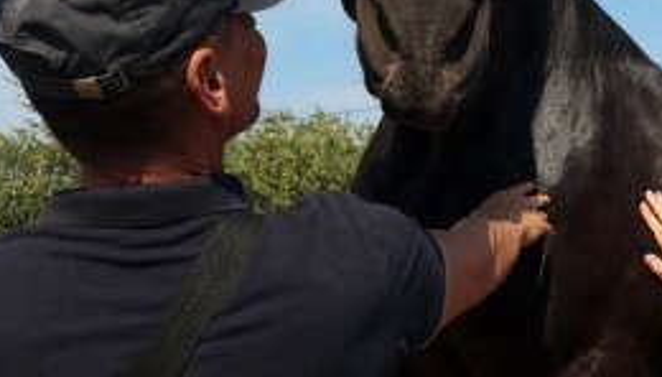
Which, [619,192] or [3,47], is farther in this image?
[619,192]

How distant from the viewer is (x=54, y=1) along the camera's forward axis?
1708 mm

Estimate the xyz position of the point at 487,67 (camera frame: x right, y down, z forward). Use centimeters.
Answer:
(36, -28, 288)

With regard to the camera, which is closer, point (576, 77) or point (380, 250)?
point (380, 250)

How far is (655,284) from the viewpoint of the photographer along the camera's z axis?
306cm

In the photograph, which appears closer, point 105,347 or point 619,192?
point 105,347

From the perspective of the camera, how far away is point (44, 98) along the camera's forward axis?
175 centimetres

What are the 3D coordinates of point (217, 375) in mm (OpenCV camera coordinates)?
(-140, 235, 1635)

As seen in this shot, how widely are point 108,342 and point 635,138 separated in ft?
6.50

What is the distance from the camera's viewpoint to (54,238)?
1752 millimetres

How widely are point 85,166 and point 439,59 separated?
0.91 meters

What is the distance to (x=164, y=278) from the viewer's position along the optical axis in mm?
1677

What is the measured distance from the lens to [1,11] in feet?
5.78

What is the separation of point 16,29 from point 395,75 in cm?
98

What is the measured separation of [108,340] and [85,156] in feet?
1.05

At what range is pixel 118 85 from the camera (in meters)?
1.71

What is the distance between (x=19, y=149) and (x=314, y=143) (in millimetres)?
6893

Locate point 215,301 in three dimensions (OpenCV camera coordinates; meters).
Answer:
(-0.15, 0.14, 1.64)

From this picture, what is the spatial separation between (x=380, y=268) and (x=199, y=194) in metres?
0.27

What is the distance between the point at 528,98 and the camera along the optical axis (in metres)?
3.16

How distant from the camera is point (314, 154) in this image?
25259mm
